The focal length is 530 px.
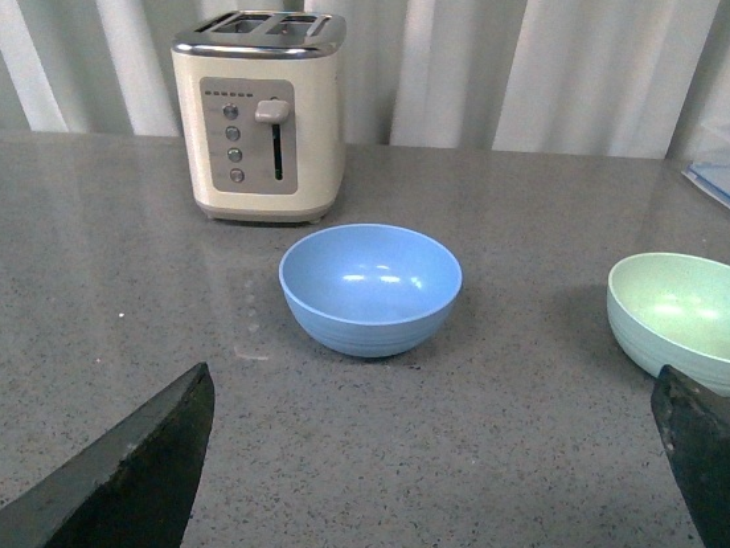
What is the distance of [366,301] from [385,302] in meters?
0.015

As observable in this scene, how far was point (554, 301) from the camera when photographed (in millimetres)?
448

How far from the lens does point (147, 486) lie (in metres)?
0.076

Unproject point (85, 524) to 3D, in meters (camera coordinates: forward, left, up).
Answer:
(0.064, 0.034, -0.030)

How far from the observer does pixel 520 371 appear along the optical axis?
14.68 inches

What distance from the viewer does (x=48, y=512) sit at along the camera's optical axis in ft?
0.209

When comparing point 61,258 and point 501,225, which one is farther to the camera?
point 501,225

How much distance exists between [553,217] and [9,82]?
2.537 feet

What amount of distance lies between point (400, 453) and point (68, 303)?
302 mm

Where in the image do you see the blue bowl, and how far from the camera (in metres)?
(370, 289), 0.443 metres

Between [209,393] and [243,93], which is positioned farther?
[243,93]

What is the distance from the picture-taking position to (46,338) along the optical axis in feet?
1.304

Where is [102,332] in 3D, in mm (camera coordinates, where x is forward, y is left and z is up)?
(404, 199, -45)

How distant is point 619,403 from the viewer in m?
0.349

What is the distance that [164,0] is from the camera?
0.682 meters

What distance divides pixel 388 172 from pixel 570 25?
0.998ft

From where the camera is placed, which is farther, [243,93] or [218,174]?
[218,174]

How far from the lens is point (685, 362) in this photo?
1.059 ft

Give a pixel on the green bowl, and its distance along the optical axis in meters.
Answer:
[702, 320], 0.405 meters
